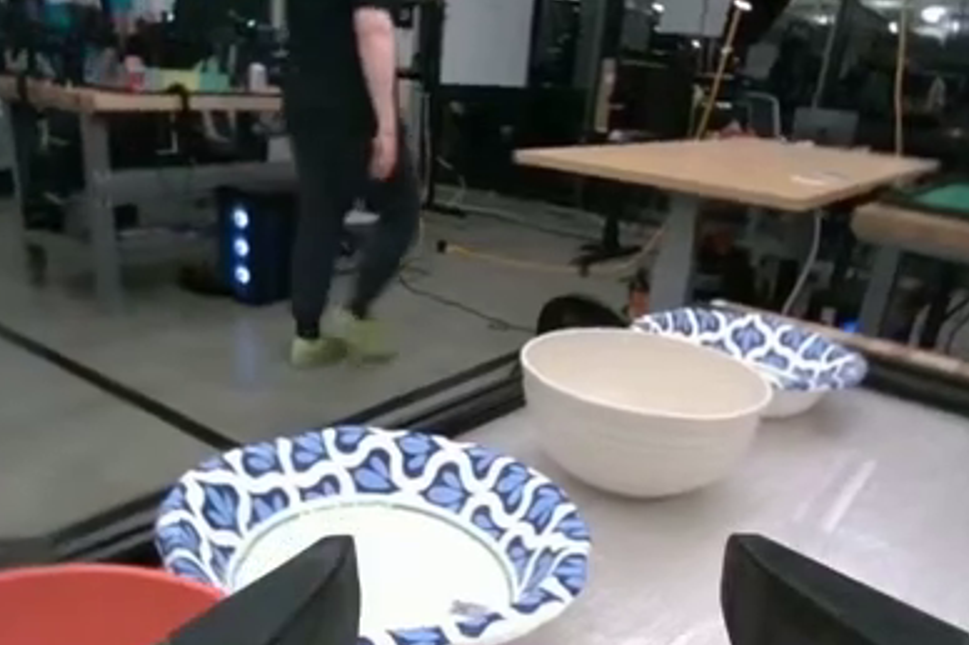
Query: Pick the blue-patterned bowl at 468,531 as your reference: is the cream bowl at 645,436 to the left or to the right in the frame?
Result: right
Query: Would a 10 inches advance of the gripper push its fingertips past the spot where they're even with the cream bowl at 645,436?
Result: no
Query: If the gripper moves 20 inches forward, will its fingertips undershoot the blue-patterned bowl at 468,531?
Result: no
